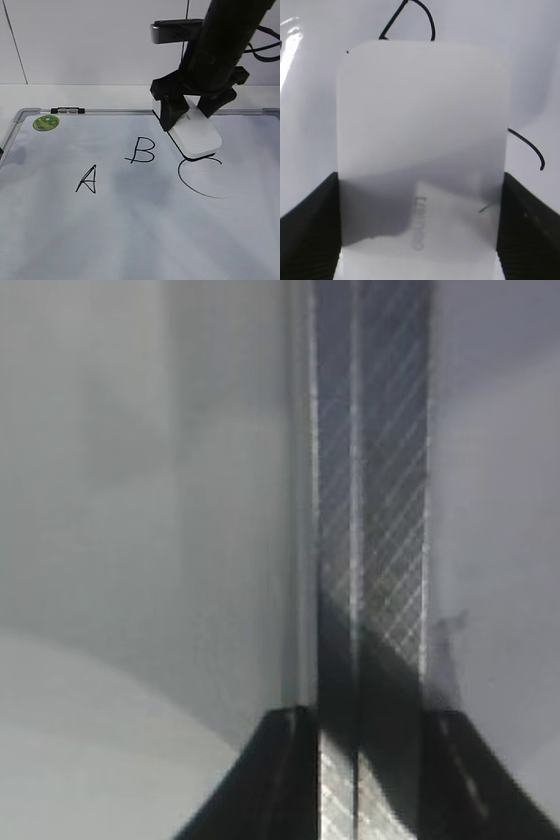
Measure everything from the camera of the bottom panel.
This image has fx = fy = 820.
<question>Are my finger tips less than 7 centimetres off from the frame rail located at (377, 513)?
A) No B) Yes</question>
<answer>B)</answer>
